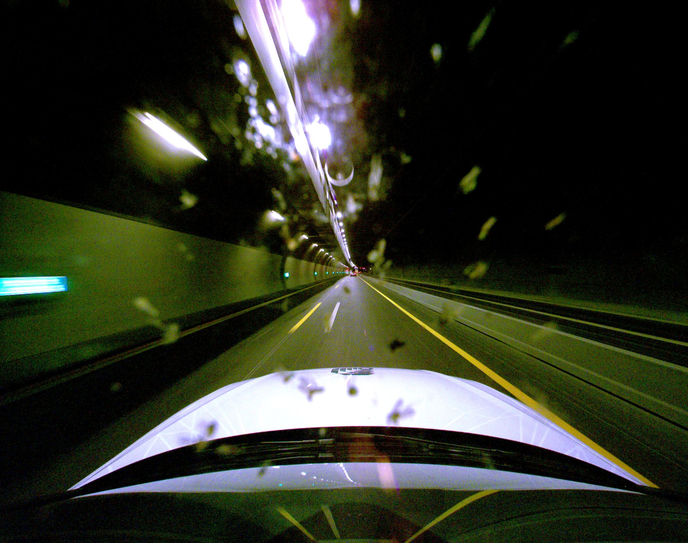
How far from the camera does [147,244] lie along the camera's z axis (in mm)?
7838

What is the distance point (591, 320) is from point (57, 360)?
12276 millimetres

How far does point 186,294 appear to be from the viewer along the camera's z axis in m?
9.68

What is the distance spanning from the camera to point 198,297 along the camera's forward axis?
10284 mm

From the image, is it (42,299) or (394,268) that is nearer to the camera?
(42,299)

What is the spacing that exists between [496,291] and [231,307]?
50.7 ft

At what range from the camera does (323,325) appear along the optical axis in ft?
24.1

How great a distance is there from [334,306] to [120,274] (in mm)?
7100

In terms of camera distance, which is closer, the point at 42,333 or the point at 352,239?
the point at 42,333

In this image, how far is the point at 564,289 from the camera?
12.6 metres

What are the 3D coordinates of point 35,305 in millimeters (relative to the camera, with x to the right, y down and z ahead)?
(-6170, 688, 5072)

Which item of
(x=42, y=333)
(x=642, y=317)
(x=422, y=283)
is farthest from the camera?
(x=422, y=283)

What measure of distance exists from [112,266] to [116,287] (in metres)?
0.55

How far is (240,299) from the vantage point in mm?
13921

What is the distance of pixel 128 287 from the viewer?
721cm

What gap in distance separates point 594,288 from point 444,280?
51.4 ft

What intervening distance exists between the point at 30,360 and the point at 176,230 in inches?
208

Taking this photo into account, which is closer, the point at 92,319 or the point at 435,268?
the point at 92,319

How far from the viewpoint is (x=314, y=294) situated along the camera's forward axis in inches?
697

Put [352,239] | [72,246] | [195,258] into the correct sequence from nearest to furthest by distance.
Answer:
[72,246] < [195,258] < [352,239]

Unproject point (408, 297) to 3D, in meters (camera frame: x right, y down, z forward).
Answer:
(3.29, 1.50, 14.10)

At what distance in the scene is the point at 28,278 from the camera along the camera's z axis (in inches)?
195

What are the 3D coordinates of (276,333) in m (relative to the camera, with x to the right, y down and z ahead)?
(-1.78, 1.54, 6.33)
